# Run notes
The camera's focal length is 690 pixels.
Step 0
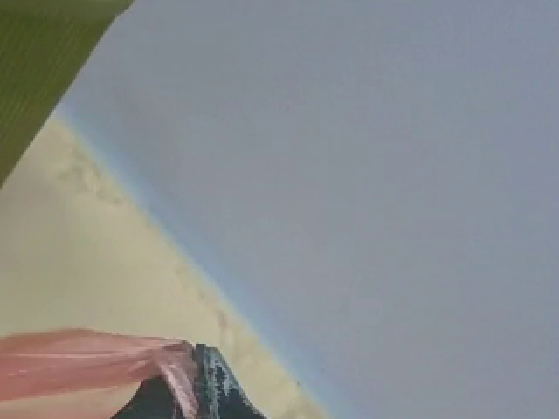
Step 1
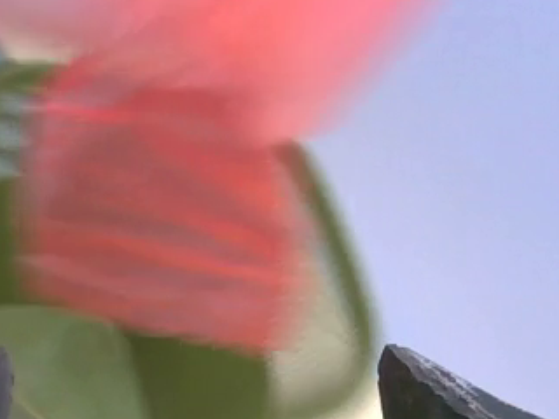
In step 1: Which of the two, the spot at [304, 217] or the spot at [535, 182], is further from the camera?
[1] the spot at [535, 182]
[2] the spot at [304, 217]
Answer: [1] the spot at [535, 182]
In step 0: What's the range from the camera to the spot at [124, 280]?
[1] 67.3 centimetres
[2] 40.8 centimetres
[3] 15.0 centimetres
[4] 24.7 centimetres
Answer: [1] 67.3 centimetres
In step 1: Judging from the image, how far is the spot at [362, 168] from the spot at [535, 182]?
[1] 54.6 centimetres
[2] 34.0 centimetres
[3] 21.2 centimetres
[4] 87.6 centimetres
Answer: [3] 21.2 centimetres
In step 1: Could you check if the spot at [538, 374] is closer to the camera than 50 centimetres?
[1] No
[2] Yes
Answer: [1] No
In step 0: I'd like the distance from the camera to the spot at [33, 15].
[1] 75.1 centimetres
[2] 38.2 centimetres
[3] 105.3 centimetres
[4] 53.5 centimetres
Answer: [2] 38.2 centimetres
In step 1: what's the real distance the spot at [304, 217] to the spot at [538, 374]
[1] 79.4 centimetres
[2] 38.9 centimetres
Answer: [2] 38.9 centimetres
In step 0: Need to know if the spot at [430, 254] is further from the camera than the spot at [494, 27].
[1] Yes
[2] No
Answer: [1] Yes
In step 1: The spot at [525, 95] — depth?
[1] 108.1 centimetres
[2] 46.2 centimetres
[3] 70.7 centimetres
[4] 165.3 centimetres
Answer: [3] 70.7 centimetres
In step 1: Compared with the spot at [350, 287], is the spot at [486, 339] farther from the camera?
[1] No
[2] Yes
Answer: [2] Yes
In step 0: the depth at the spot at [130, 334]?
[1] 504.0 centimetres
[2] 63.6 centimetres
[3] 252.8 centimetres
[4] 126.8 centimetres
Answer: [2] 63.6 centimetres
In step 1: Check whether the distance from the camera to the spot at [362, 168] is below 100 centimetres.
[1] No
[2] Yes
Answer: [2] Yes
